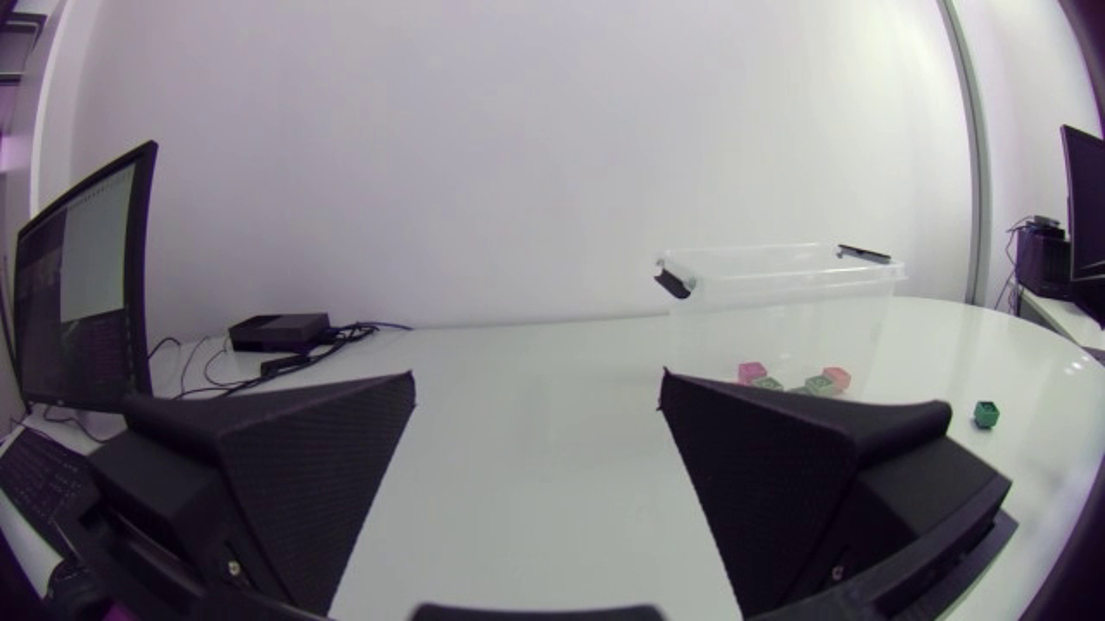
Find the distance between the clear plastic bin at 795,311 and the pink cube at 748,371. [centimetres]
7.5
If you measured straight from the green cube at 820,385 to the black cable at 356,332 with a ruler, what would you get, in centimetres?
85.1
